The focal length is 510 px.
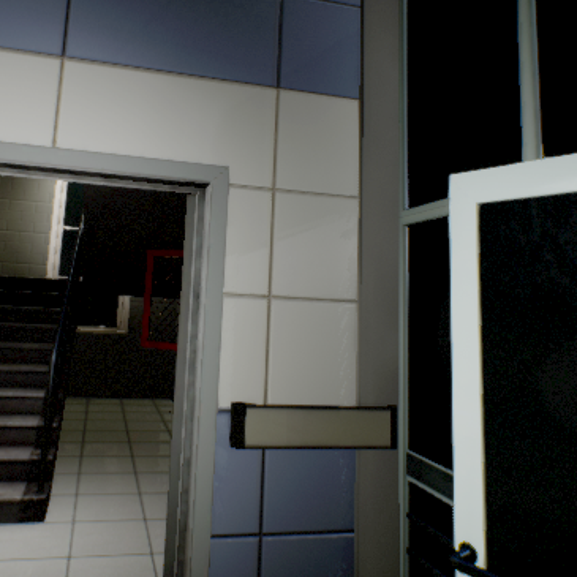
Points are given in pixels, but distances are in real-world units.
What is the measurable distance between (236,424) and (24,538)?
2.08 meters

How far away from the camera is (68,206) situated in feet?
25.7

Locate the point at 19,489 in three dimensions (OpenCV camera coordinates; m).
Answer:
(-1.93, 1.43, 3.56)

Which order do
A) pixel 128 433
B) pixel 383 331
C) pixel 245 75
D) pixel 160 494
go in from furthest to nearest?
1. pixel 128 433
2. pixel 160 494
3. pixel 383 331
4. pixel 245 75

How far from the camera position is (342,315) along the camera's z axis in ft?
8.06

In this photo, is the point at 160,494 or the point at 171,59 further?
the point at 160,494

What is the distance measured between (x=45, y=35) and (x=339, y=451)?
2.27 m

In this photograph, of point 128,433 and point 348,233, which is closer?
point 348,233

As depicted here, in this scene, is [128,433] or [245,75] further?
[128,433]

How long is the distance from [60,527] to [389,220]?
2980 mm

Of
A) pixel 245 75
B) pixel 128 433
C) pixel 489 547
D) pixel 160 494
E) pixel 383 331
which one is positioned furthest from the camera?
pixel 128 433

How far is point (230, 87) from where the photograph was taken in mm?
2279

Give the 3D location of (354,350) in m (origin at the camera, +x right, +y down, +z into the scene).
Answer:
(0.29, 0.27, 2.48)

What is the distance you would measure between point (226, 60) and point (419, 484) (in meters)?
2.07

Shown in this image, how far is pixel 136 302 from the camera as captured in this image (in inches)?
317

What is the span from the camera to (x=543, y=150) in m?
1.81

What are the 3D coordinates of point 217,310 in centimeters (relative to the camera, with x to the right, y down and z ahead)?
(-32, 9, 221)

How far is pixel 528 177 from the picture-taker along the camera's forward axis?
4.63 feet

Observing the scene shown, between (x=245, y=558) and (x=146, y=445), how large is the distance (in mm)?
3626

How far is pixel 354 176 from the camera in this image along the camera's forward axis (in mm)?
2499

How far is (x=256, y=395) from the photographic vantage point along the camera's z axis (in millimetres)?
2304

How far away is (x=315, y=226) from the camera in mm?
2420

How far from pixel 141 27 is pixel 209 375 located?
160 cm
